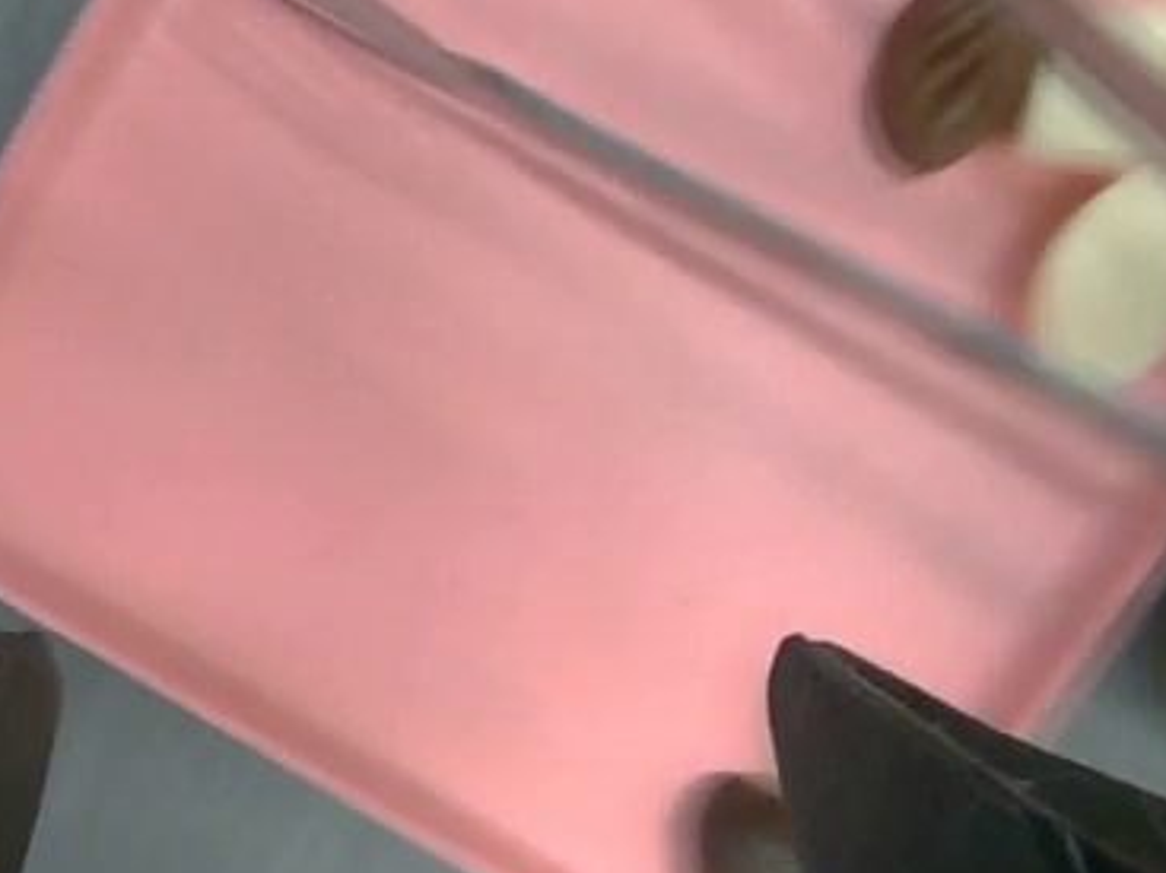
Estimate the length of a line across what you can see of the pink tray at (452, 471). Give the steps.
Actual span ≈ 22.7 cm
Opposite edges: (74, 30), (1110, 637)
Span in pixels = √((1110 - 74)² + (637 - 30)²) = 1201 px
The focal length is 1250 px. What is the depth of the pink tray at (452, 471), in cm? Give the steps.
Depth = focal length × actual span / span in pixels = 1250 × 22.7 / 1201 = 23.6 cm
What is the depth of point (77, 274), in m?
0.236
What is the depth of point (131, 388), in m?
0.239
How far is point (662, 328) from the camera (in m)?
0.239
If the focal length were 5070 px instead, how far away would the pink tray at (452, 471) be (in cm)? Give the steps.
Depth = focal length × actual span / span in pixels = 5070 × 22.7 / 1201 = 95.8 cm
